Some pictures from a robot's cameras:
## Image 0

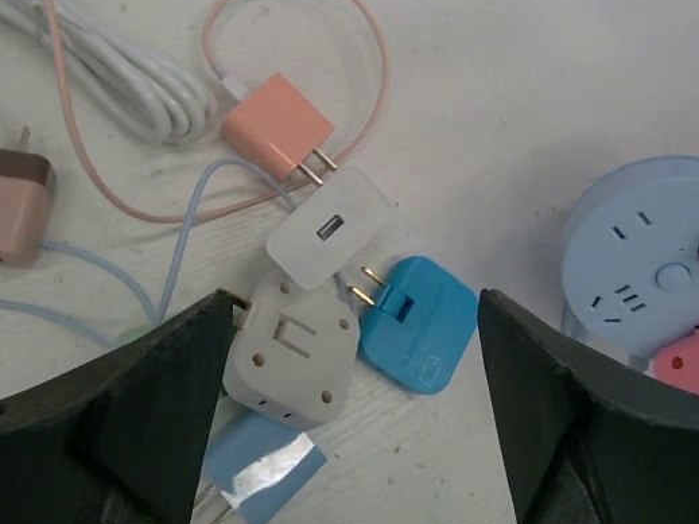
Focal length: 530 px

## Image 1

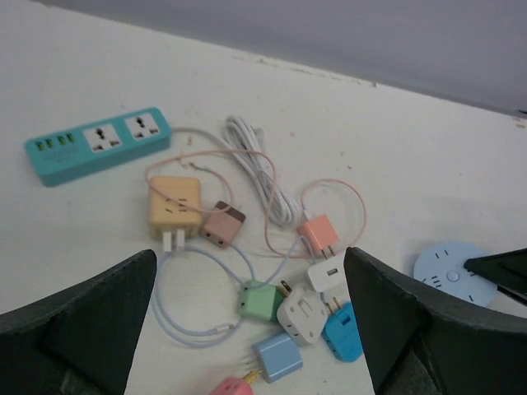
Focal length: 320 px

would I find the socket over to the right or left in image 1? left
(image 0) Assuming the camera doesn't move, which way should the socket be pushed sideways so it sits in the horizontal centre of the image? left
